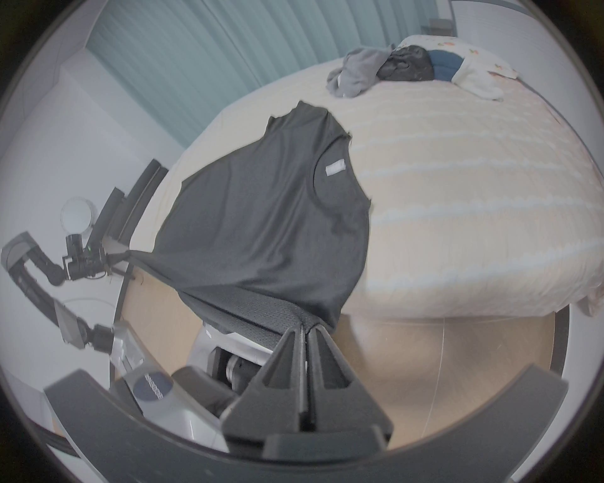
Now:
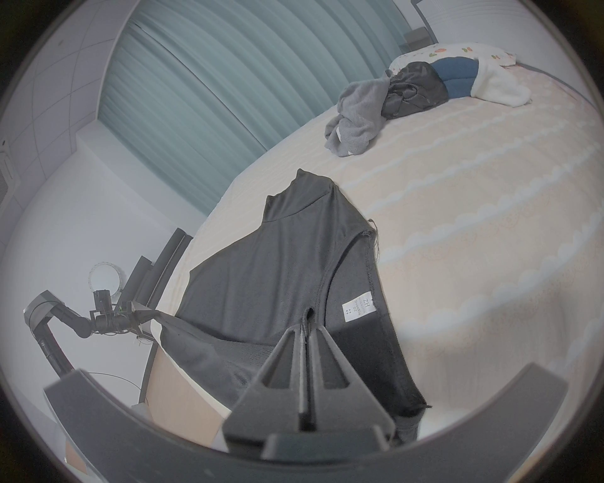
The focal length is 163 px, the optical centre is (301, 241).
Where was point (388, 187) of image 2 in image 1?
[364, 117]
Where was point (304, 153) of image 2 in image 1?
[304, 91]
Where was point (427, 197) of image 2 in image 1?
[386, 124]
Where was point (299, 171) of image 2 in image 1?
[300, 102]
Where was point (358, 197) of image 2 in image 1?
[343, 121]
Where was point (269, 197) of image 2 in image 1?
[271, 118]
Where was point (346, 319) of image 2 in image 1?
[328, 172]
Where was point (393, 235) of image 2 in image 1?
[361, 138]
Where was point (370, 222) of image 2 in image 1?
[348, 132]
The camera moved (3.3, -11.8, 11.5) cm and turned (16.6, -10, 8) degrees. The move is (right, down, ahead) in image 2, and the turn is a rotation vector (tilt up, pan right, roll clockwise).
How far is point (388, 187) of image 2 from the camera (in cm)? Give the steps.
In image 1: (364, 117)
Lens distortion: too large to triangulate
Depth ≈ 20.6 cm
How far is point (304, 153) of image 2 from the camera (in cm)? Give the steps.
In image 1: (304, 91)
Lens distortion: too large to triangulate
Depth ≈ 53.8 cm
